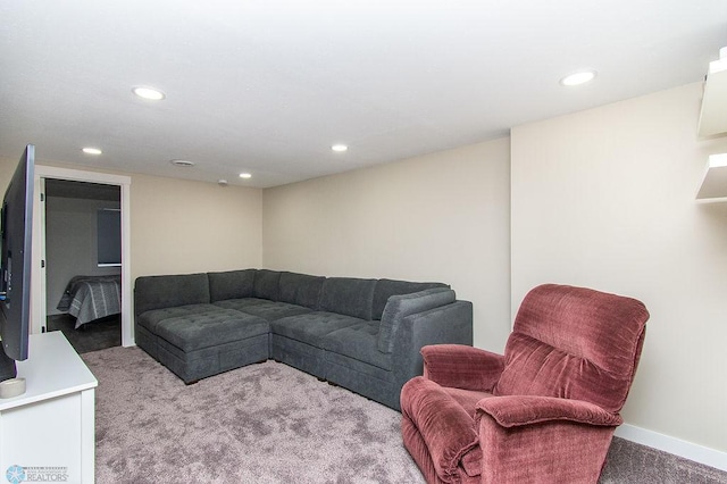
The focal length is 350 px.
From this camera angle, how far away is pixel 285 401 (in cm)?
281

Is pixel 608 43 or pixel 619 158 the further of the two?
pixel 619 158

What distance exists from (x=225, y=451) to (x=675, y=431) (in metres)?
2.71

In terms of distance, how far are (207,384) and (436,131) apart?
296 cm

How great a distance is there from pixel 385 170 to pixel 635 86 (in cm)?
238

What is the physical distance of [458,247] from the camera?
3.34 metres

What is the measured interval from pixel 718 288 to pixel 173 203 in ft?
17.8

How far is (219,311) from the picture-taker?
4055 mm

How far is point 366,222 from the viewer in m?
4.21

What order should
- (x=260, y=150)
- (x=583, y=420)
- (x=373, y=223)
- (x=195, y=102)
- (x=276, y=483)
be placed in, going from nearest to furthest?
1. (x=583, y=420)
2. (x=276, y=483)
3. (x=195, y=102)
4. (x=260, y=150)
5. (x=373, y=223)

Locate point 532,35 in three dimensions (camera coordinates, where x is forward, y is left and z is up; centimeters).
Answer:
(153, -73, 89)

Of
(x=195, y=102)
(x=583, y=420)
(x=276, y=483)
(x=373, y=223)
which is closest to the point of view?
(x=583, y=420)

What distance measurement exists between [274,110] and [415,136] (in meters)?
1.20

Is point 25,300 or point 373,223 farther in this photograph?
point 373,223

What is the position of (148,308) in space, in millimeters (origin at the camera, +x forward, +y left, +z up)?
(4195, 2568, -793)

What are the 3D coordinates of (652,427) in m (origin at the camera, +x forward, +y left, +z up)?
(2.19, -1.80, -1.15)

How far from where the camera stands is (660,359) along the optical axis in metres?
2.15

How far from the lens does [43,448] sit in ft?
4.64

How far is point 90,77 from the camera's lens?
189 cm

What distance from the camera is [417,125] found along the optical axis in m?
2.69

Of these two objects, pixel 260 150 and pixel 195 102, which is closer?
pixel 195 102

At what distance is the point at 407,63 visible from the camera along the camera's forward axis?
5.74 ft

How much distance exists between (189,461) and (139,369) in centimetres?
191
